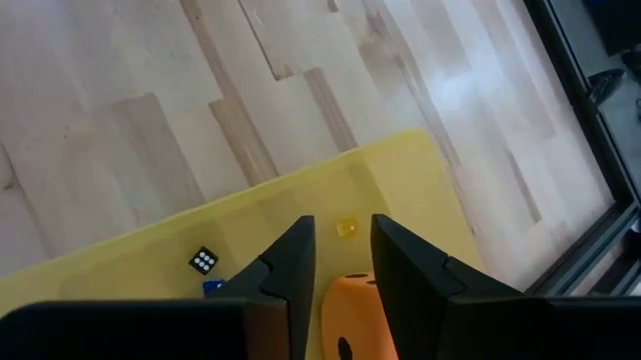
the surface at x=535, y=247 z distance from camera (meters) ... 0.343
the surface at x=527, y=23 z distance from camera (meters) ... 0.405
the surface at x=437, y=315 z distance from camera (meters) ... 0.065
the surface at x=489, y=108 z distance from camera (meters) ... 0.353
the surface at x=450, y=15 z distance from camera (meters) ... 0.353
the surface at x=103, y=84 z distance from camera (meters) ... 0.214
